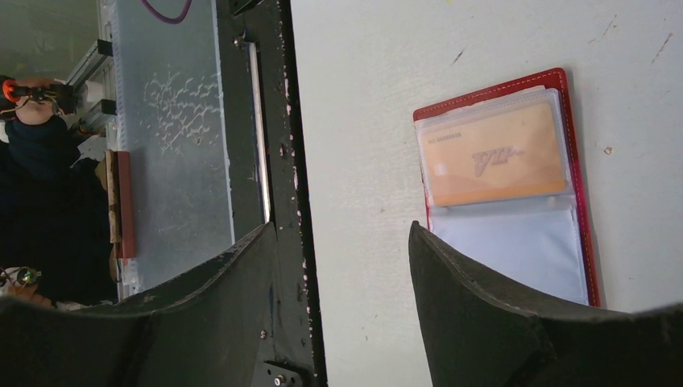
the gold card width - 55 millimetres.
the gold card max extent - 87 millimetres.
the gold card camera depth - 230 millimetres.
